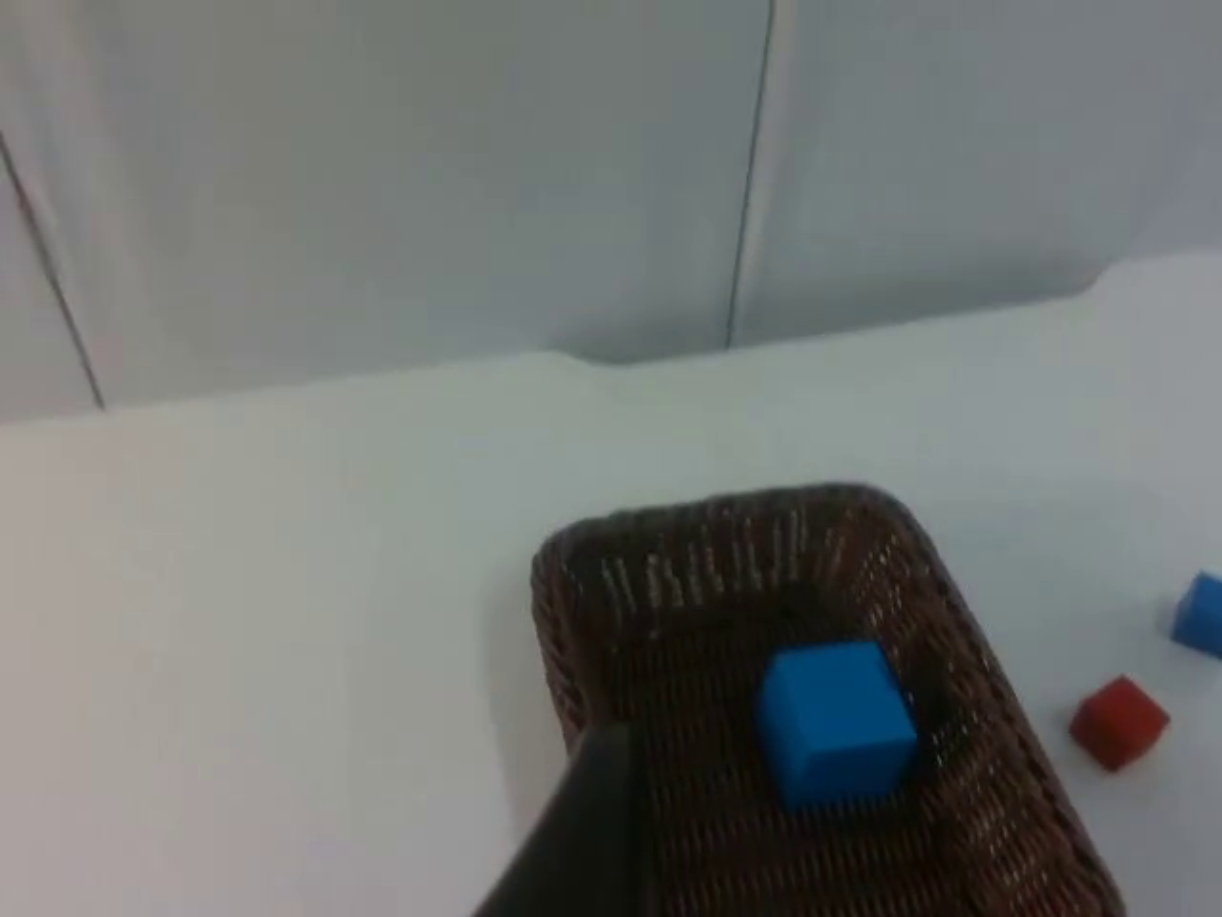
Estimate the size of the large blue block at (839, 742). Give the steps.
True span ~ 7.4 cm
Edge pixels: (823, 645), (850, 807)
Span in the image = sqrt((850 - 823)**2 + (807 - 645)**2) = 164 px
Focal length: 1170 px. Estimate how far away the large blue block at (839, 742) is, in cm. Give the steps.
Depth = focal length * true span / span in the image = 1170 * 7.4 / 164 = 52.8 cm
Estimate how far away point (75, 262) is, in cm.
63.5
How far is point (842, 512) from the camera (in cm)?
58.6
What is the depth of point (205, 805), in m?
0.537
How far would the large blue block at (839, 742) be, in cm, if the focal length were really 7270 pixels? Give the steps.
Depth = focal length * true span / span in the image = 7270 * 7.4 / 164 = 328.0 cm
